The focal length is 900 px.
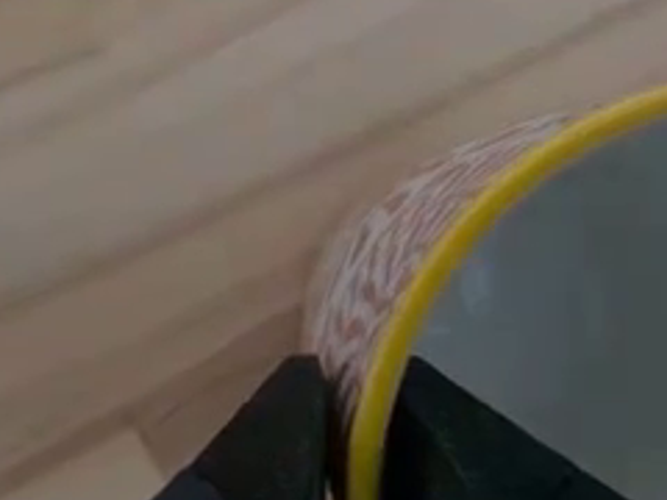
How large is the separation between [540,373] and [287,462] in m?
0.127

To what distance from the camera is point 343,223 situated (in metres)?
0.196

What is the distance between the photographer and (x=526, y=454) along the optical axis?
0.078 metres

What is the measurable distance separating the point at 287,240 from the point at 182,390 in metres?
0.038

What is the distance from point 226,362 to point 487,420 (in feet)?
0.352

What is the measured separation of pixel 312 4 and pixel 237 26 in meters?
0.018

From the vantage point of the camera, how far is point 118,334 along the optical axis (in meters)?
0.180

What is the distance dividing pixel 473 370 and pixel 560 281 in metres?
0.026

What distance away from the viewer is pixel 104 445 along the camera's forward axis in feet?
0.582

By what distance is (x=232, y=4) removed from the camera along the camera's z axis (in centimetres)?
19.1

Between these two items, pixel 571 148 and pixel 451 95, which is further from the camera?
pixel 451 95

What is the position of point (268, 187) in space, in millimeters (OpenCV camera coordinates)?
(-14, -13, 192)

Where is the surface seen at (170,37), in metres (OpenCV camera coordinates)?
(-0.034, -0.045, 0.187)

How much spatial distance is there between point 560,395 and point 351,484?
0.106 meters

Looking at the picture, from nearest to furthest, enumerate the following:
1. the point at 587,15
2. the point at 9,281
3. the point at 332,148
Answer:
the point at 9,281 < the point at 332,148 < the point at 587,15

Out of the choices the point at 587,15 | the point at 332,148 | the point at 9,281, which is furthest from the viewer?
the point at 587,15

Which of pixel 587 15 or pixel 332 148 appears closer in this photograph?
pixel 332 148

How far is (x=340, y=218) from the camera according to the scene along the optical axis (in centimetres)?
19.6

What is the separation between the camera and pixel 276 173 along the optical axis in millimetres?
193

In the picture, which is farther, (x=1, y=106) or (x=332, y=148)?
(x=332, y=148)

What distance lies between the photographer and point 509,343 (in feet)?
0.648

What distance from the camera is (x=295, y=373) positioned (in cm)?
9.8

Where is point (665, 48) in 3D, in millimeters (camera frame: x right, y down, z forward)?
(82, -50, 228)
